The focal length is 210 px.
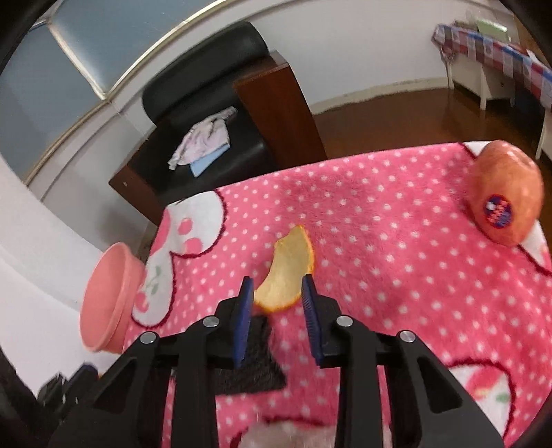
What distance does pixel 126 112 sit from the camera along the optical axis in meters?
1.12

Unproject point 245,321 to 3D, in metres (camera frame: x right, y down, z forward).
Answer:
(-0.013, 0.042, 0.087)

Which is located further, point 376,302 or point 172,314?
point 172,314

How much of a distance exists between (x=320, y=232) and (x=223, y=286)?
0.364 ft

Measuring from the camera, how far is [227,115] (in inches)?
36.49

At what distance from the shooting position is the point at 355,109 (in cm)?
115.7

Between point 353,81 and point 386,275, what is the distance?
1426 mm

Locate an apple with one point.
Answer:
(505,196)

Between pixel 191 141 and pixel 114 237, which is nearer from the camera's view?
pixel 191 141

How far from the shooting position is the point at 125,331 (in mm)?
230

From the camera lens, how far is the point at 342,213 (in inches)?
7.60

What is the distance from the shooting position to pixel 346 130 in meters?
1.08

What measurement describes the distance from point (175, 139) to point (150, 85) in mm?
442

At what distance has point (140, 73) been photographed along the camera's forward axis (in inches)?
34.84

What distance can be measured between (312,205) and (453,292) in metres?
0.15

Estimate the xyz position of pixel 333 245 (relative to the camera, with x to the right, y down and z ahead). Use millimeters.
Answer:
(50, 16, 181)

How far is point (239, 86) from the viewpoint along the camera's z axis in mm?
513

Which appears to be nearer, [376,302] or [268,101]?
[376,302]
